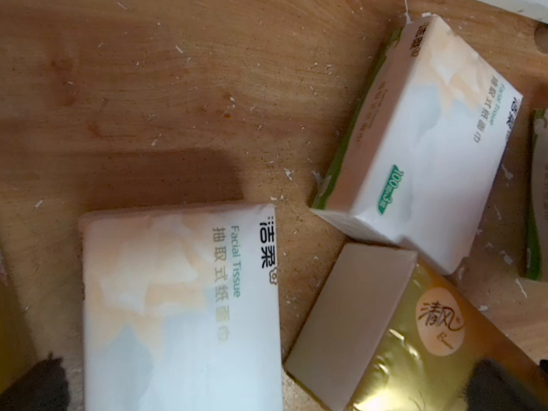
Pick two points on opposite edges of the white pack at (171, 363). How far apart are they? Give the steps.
True size: about 8.6 cm
Opposite edges: (84, 364), (281, 362)
Apparent size = sqrt((281 - 84)^2 + (364 - 362)^2) = 197 px
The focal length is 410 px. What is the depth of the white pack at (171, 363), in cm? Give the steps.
Depth = focal length * true size / apparent size = 410 * 8.6 / 197 = 17.9 cm
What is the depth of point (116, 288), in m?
0.167
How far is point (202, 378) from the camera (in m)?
0.176
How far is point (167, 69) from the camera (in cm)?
23.5
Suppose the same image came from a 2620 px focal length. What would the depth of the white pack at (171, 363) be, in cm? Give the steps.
Depth = focal length * true size / apparent size = 2620 * 8.6 / 197 = 114.4 cm
